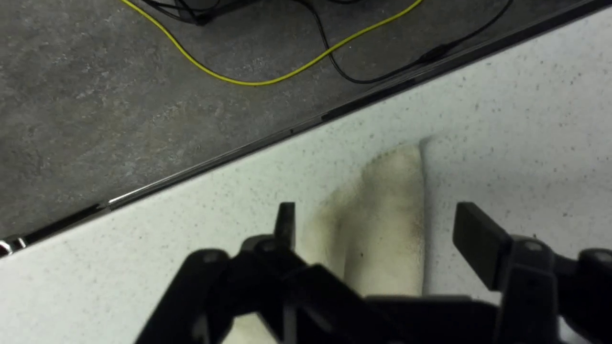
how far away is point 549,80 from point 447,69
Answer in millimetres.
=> ~55 millimeters.
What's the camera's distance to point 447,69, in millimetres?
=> ~211 millimeters.
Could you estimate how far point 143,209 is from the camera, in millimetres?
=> ~252 millimeters.
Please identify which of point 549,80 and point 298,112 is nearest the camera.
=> Point 549,80.
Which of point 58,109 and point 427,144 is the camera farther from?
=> Point 58,109.
